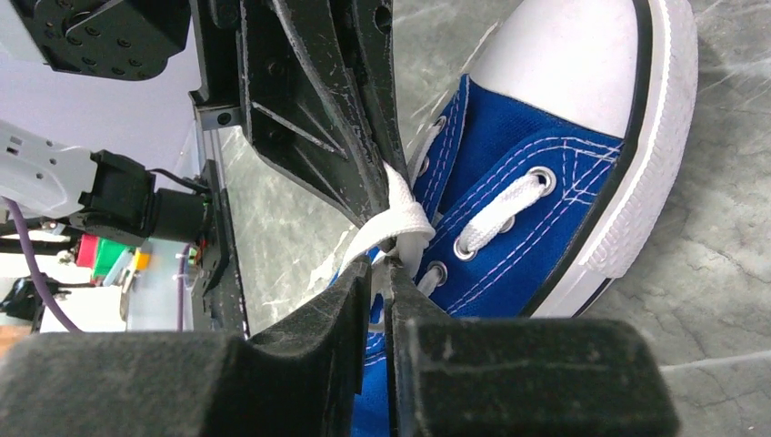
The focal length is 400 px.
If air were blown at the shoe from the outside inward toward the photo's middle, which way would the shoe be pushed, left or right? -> left
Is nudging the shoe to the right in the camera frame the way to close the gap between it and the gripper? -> no
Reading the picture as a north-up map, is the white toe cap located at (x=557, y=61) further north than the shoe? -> yes
